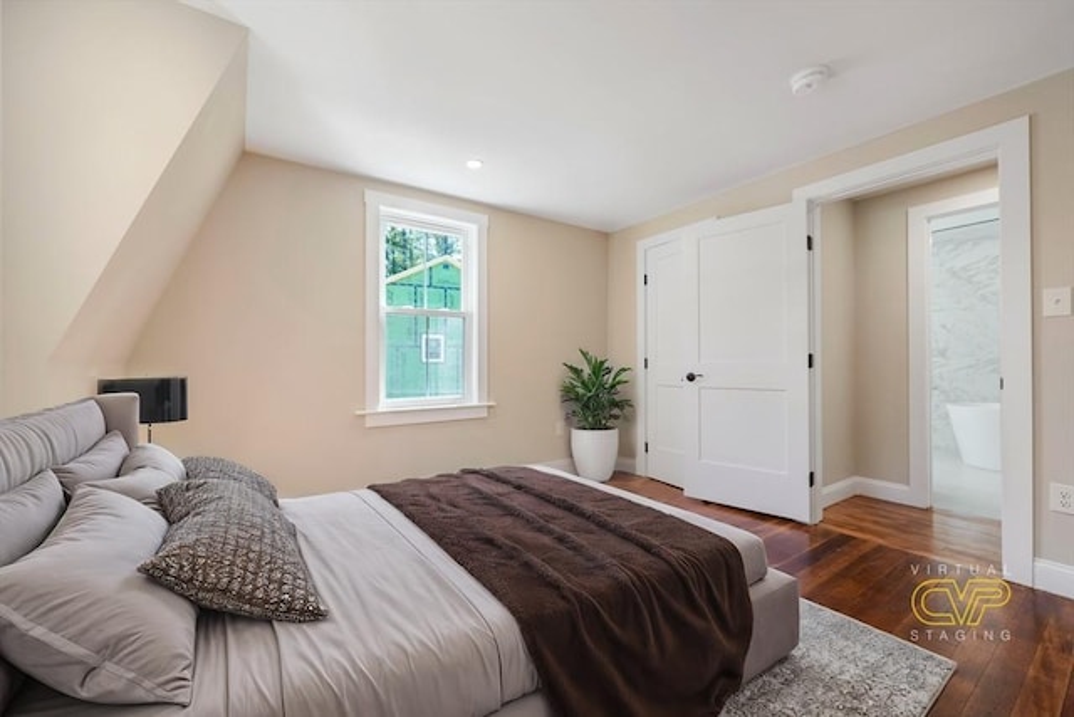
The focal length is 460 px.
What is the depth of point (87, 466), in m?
1.362
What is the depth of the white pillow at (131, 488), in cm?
130.1
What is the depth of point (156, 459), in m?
1.577
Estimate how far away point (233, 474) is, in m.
1.737
